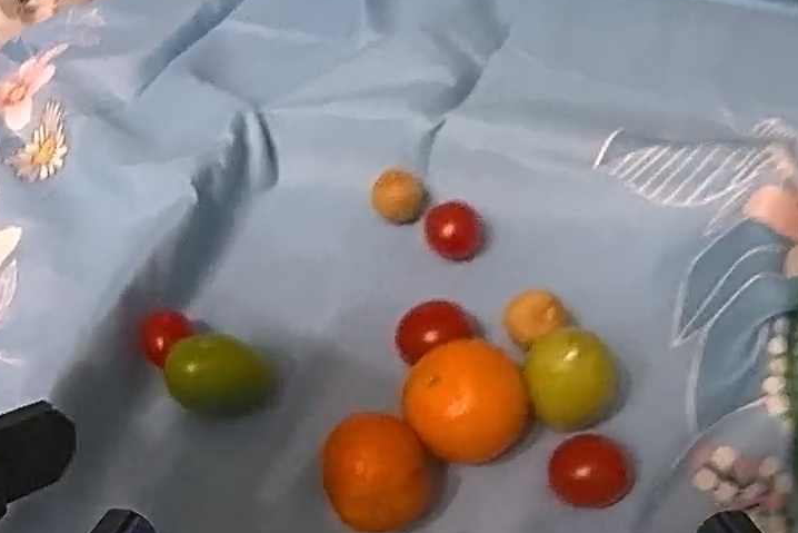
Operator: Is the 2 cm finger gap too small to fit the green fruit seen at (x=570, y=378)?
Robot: Yes
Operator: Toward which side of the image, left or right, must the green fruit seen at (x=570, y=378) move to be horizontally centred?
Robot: Left
